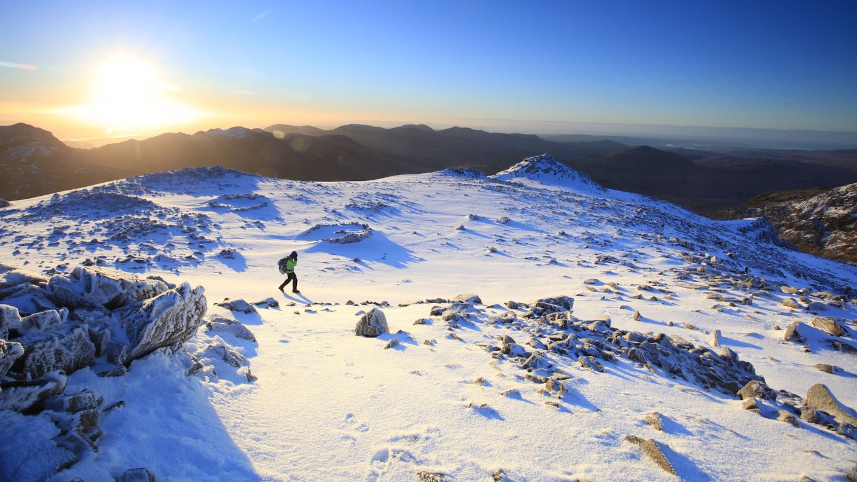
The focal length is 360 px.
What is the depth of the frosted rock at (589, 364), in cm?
545.7
